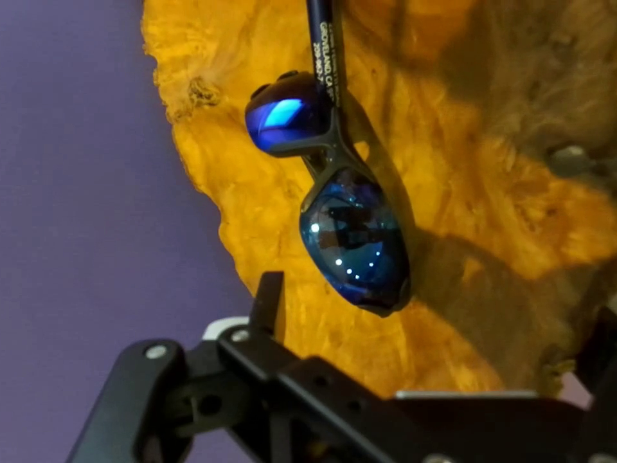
Q: What's the 3D distance the point at (558, 426) to the point at (400, 442) (inches)?
A: ~1.4in.
Q: What's the 3D distance the point at (22, 298) to the point at (196, 350) (inches)?
A: ~9.3in.
Q: What's the 3D distance the point at (67, 325) to the point at (24, 185) (inches)?
A: ~3.9in.
Q: depth check: the point at (400, 442) vs the point at (115, 260), which is farther
A: The point at (115, 260).
Q: How far does the camera sit from the point at (67, 325) (inches)?
A: ~12.1in.
